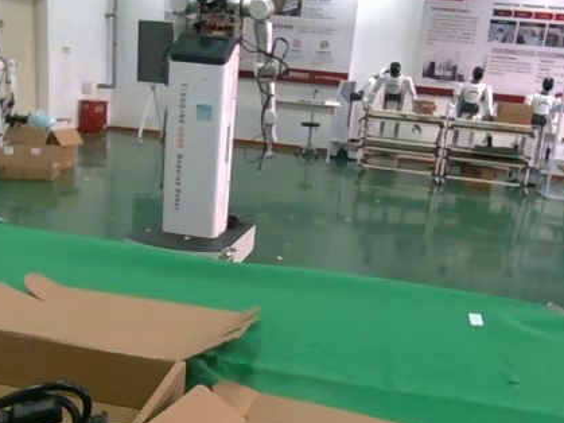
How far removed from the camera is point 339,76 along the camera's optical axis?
21.710 ft

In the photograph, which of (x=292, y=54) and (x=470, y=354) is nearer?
(x=470, y=354)

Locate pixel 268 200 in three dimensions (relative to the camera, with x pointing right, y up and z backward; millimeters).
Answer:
(-118, 96, -4645)

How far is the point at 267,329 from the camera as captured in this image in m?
0.624

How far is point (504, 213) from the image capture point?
4.896 metres

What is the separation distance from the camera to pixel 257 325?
63.5cm

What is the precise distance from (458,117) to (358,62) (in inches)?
56.46

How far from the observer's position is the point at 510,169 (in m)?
5.999

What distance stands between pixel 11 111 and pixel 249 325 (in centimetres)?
559.9

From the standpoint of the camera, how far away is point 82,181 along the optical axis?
4.876m

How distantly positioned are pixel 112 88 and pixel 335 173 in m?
3.389

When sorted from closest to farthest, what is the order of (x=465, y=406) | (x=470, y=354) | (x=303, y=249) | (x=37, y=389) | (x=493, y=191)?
1. (x=37, y=389)
2. (x=465, y=406)
3. (x=470, y=354)
4. (x=303, y=249)
5. (x=493, y=191)

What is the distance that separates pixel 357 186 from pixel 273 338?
16.214 feet

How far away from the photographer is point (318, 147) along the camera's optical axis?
22.168 feet

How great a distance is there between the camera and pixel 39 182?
15.425ft

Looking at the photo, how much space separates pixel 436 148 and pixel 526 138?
0.987 meters

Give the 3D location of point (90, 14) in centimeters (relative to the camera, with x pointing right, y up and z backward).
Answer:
(-244.6, 251.9, -685.5)

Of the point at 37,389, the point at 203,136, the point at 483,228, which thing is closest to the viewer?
the point at 37,389

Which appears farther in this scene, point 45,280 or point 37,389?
point 45,280

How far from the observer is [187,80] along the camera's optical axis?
2.508 m

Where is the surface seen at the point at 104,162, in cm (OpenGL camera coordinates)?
(-191.3, 52.4, -571.6)

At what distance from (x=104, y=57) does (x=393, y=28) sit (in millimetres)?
3798
